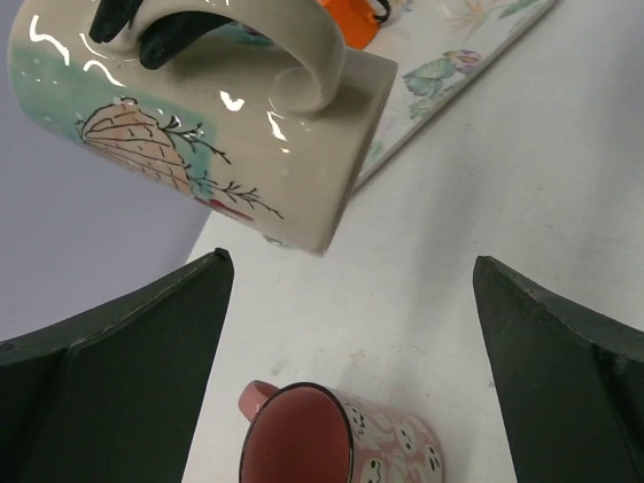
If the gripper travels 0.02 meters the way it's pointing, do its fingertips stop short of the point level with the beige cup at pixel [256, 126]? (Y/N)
Y.
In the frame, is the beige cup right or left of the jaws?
left
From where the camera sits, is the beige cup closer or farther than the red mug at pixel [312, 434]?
closer
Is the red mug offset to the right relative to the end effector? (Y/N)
N.
